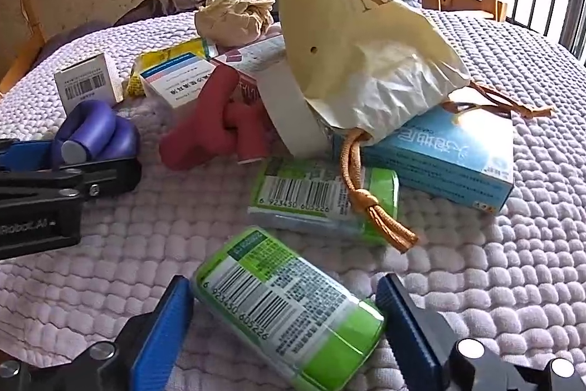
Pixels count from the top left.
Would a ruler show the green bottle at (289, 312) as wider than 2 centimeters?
Yes.

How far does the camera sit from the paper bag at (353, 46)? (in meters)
0.15 meters, roughly.

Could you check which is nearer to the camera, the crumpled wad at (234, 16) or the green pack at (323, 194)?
The green pack is closest.

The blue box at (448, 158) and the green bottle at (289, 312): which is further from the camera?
The blue box, by depth.

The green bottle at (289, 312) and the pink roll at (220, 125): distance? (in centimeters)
Around 9 centimeters, point to point.

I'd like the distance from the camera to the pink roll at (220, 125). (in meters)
0.16 meters or so.

